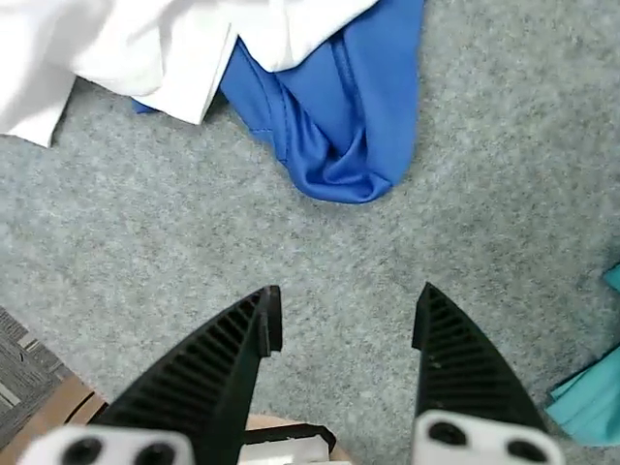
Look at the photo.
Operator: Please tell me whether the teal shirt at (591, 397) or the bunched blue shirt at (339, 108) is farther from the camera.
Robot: teal shirt
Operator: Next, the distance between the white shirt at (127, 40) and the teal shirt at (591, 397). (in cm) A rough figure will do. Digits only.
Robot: 30
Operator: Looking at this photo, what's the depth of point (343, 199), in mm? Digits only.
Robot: 215
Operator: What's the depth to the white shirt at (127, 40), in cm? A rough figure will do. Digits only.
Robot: 21
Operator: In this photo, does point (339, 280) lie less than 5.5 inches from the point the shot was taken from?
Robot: no
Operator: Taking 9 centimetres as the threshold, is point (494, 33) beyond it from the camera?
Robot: yes
